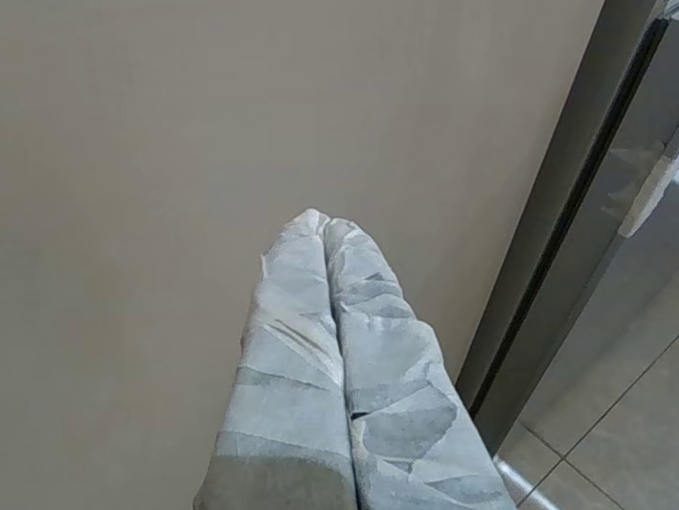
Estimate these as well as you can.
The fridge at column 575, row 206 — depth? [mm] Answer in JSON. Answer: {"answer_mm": 653}
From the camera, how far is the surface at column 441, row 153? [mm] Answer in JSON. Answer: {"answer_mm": 435}
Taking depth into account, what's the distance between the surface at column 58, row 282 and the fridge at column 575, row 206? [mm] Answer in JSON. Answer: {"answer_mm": 544}
